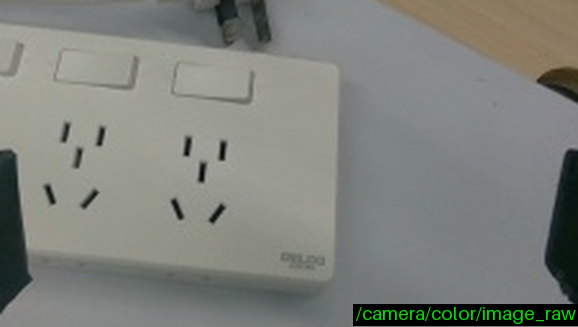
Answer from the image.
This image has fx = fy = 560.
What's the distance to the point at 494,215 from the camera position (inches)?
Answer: around 9.2 inches
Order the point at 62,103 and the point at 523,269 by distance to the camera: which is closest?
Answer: the point at 62,103
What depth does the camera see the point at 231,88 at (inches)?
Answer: around 8.1 inches
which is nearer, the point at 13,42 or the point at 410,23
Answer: the point at 13,42
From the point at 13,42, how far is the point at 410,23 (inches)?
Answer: around 6.8 inches
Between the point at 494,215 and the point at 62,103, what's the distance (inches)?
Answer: around 6.9 inches
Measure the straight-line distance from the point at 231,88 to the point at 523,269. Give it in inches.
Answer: around 5.2 inches
